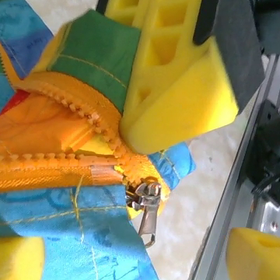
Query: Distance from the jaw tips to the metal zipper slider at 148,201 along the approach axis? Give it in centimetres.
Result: 1.4 cm forward.
